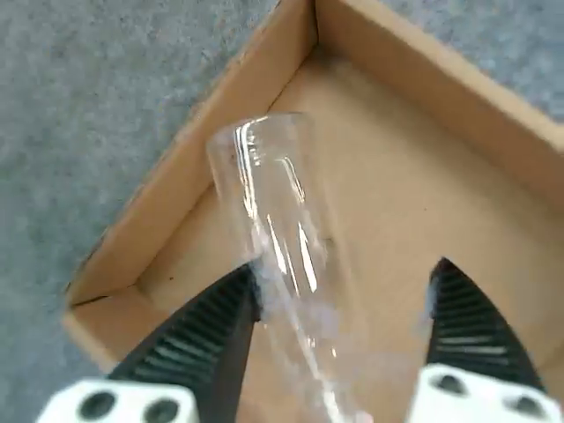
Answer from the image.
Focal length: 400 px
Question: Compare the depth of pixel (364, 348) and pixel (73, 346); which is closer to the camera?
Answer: pixel (364, 348)

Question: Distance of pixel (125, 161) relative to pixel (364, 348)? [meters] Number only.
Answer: 0.135

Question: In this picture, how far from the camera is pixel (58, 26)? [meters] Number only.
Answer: 0.193

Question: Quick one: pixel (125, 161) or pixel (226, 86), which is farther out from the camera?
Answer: pixel (125, 161)

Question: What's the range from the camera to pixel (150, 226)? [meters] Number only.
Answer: 0.162

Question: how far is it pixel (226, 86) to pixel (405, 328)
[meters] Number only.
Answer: 0.117

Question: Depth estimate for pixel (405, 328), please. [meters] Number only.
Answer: 0.161

